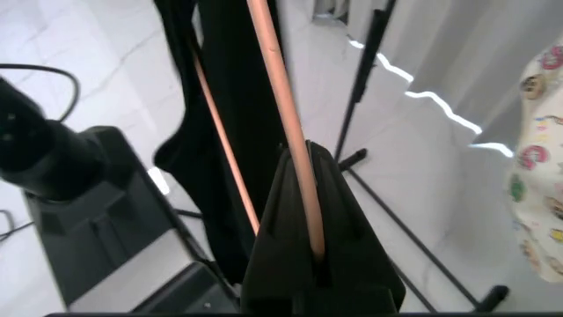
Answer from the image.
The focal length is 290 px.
Q1. At what distance from the camera does the surface at (x=516, y=199) appear?
A1. approx. 0.499 meters

Q2. Is the surface at (x=530, y=98) farther from the camera than the surface at (x=138, y=71), or is it the other way around?
A2. the surface at (x=138, y=71)

Q3. Distance, the surface at (x=126, y=108) to the surface at (x=92, y=216)?
A3. approx. 1.283 meters

Q4. From the camera, how far is the surface at (x=126, y=108)?
A4. approx. 1.465 meters

Q5. Give me the depth of the surface at (x=20, y=177).
A5. approx. 0.310 meters

Q6. Taking depth into account, what's the distance between the surface at (x=465, y=77) and the surface at (x=516, y=199)?
A6. approx. 1.032 meters

